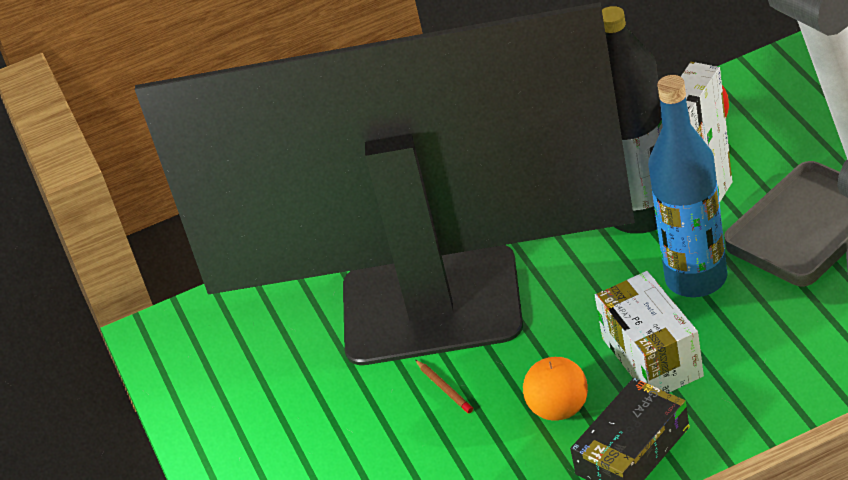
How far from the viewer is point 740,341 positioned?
2384 mm

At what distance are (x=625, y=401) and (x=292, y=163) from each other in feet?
1.540

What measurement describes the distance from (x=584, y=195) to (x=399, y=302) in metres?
0.281

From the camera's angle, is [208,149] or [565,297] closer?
[208,149]

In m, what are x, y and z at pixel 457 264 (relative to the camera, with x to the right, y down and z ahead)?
(0.042, 0.031, 2.555)

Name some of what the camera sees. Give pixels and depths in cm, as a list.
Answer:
- box (630,434): 224.9 cm
- tray (795,226): 250.4 cm

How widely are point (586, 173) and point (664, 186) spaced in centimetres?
9.8

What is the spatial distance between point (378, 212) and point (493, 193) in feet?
0.453

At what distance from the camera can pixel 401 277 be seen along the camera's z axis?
2.446 meters

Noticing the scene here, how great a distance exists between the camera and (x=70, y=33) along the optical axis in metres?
3.787

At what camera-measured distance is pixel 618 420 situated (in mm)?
2267

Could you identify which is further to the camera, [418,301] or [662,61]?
[662,61]

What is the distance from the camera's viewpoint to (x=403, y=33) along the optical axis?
4.089 m

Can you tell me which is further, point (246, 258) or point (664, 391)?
point (246, 258)

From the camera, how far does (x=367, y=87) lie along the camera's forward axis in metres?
2.284

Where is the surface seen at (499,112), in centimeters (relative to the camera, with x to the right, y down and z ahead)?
(8.6, -14.5, 231.7)

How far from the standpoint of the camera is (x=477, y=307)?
2.492m

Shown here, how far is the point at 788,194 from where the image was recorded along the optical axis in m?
2.548
